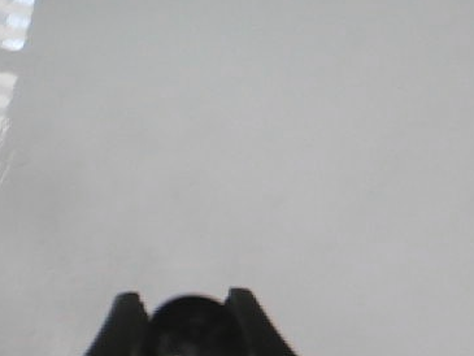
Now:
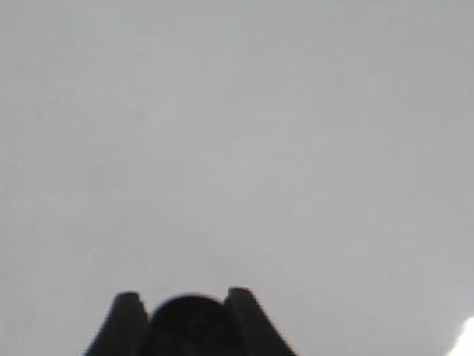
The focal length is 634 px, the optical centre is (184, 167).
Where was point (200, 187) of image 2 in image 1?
[341, 281]
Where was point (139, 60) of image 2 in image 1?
[273, 141]
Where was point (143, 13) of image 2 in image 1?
[277, 92]
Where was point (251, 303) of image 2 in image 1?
on the gripper
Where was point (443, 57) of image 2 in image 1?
out of view
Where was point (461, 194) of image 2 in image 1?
out of view
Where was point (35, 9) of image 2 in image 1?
[169, 89]
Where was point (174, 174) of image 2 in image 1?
[312, 265]
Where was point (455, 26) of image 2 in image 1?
out of view
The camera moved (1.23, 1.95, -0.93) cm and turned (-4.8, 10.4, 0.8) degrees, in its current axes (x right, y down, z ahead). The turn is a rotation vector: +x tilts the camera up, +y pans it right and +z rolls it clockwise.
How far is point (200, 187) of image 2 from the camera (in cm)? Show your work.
Same point in image 1: (341, 281)
Lens distortion: small
Without the rotation = (341, 281) rotated by (4.8, -10.4, -0.8) degrees = (223, 223)
Disparity in y = 223 - 187 = 36 px
Pixels from centre = 223 - 167 = 56 px
Depth = (focal length · move down - pixels from centre · move ahead) / disparity = (634 · 1.95 - 56 · (-0.93)) / 36 = (1236.3 - (-52.08)) / 36 = 1288.38 / 36 = 35.8 cm
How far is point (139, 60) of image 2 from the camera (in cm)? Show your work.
Same point in image 1: (273, 141)
Lens distortion: small
Without the rotation = (273, 141) rotated by (4.8, -10.4, -0.8) degrees = (157, 87)
Disparity in y = 87 - 60 = 27 px
Pixels from centre = 87 - 167 = -80 px
Depth = (focal length · move down - pixels from centre · move ahead) / disparity = (634 · 1.95 - (-80) · (-0.93)) / 27 = (1236.3 - 74.4) / 27 = 1161.9 / 27 = 43.0 cm
